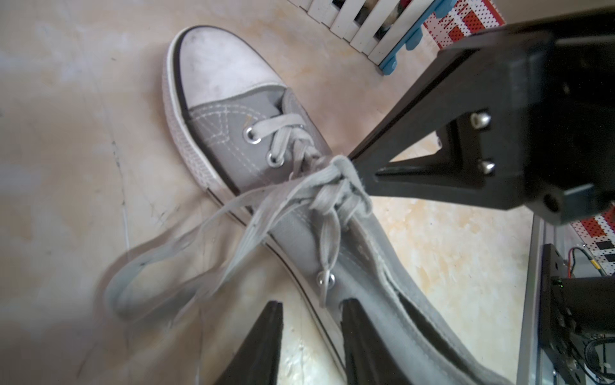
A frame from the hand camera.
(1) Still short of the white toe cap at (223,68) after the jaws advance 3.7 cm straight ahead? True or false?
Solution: true
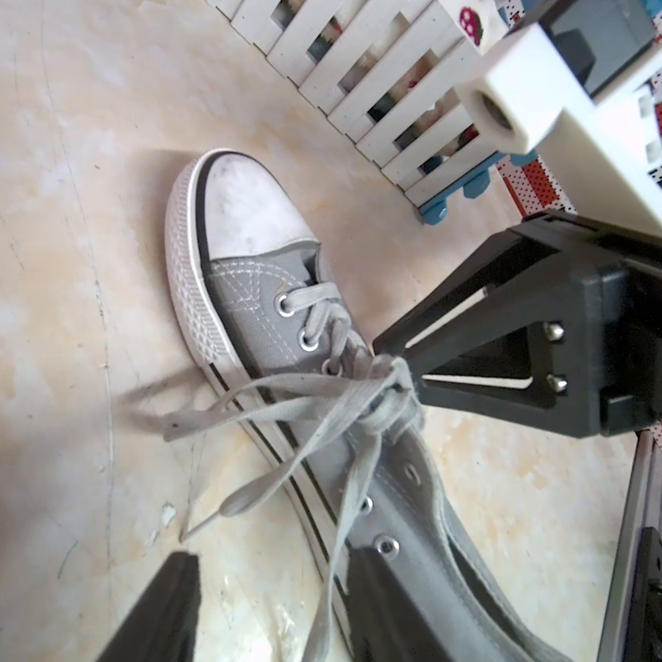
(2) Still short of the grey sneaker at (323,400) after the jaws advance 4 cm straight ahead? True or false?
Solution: true
